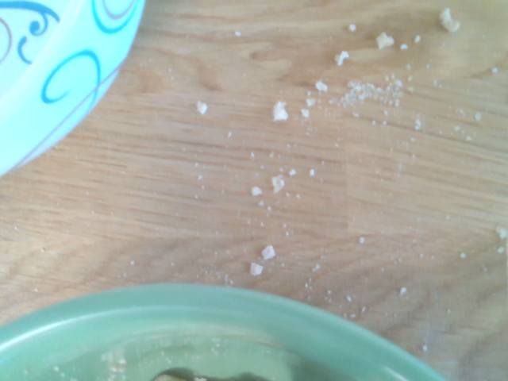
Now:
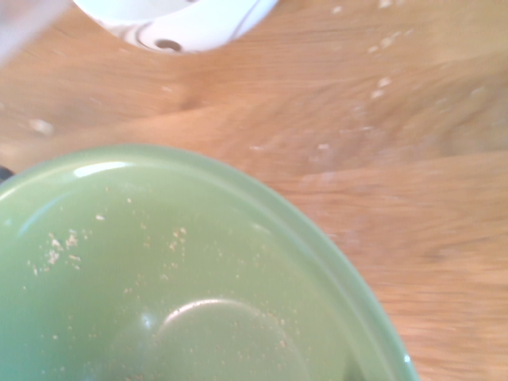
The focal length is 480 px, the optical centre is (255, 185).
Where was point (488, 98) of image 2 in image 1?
[411, 301]
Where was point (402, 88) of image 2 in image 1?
[291, 264]
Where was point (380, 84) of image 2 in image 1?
[259, 252]
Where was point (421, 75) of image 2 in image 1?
[319, 246]
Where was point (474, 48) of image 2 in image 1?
[396, 215]
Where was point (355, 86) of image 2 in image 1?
[220, 248]
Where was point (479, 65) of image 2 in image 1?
[402, 245]
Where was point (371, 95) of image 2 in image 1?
[244, 269]
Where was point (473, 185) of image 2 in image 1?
out of view
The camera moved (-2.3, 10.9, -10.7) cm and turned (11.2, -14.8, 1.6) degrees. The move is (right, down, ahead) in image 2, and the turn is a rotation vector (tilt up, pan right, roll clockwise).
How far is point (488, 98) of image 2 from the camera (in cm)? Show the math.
In image 1: (411, 301)
Lens distortion: small
With the camera's turn undone = (411, 301) rotated by (-11.2, 14.8, -1.6) degrees = (590, 424)
Disparity in y = 424 - 98 = 326 px
Pixels from centre = 424 - 185 = 239 px
Depth = (focal length * move down - pixels from centre * move ahead) / disparity = (480 * 10.9 - 239 * (-10.7)) / 326 = (5232 - (-2557.3)) / 326 = 7789.3 / 326 = 23.9 cm
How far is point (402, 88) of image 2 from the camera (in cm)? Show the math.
In image 1: (291, 264)
Lens distortion: small
With the camera's turn undone = (291, 264) rotated by (-11.2, 14.8, -1.6) degrees = (431, 370)
Disparity in y = 370 - 88 = 282 px
Pixels from centre = 370 - 185 = 185 px
Depth = (focal length * move down - pixels from centre * move ahead) / disparity = (480 * 10.9 - 185 * (-10.7)) / 282 = (5232 - (-1979.5)) / 282 = 7211.5 / 282 = 25.6 cm
